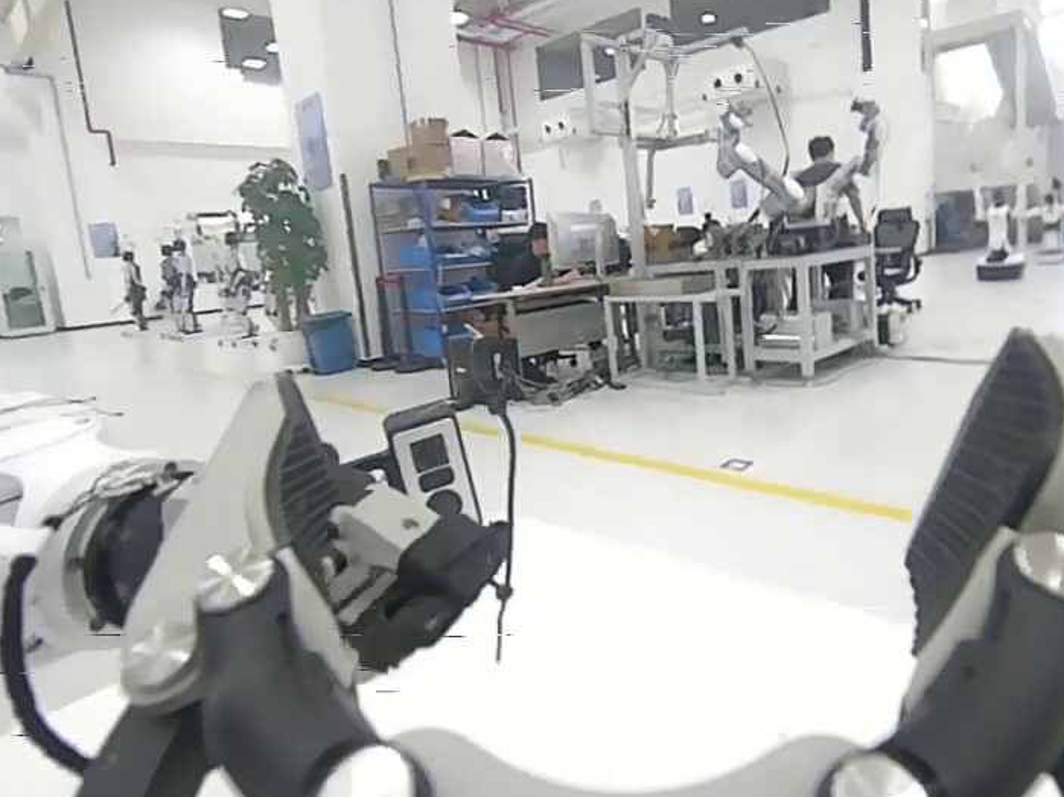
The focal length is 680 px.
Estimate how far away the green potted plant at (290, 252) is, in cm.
577.4
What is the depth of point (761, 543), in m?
2.216
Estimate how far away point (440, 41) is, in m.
6.112
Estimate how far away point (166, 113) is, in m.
6.912
